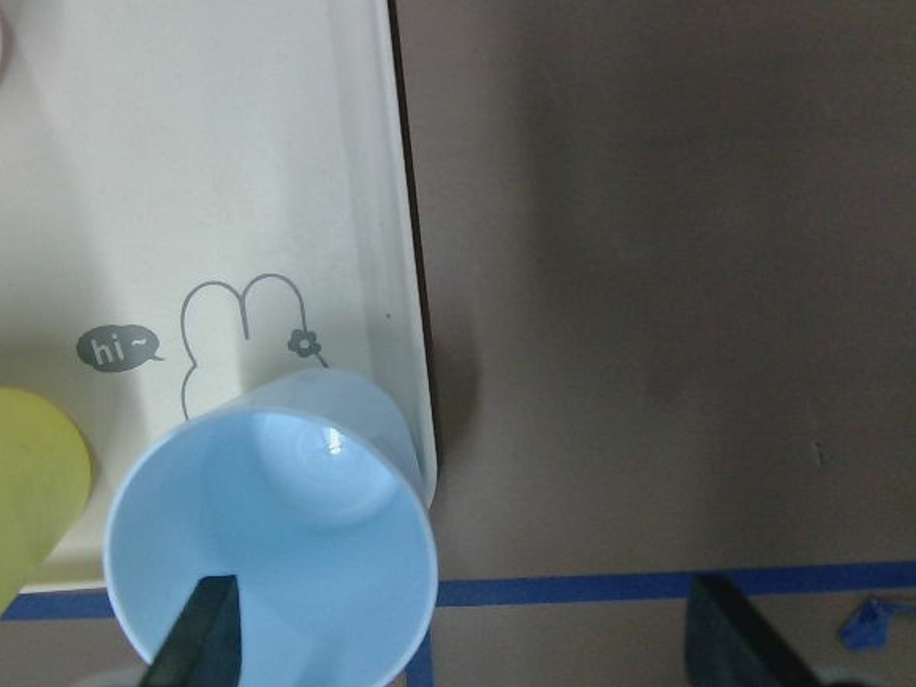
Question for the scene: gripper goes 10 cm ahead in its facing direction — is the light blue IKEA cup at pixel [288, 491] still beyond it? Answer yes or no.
no
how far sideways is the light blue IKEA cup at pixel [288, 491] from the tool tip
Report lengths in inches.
Estimate: 2.2 in to the left.
